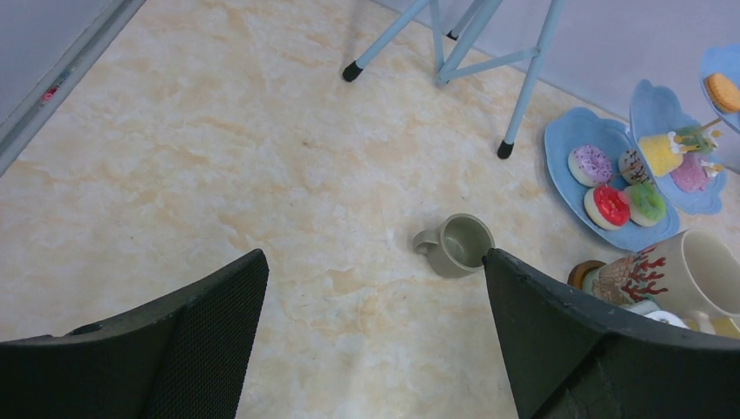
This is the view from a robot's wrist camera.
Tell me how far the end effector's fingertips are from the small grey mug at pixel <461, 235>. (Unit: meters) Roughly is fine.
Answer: 0.31 meters
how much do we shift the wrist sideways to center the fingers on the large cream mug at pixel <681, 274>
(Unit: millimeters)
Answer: 302 millimeters to the right
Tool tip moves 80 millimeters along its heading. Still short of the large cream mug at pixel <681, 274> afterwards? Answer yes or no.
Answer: yes
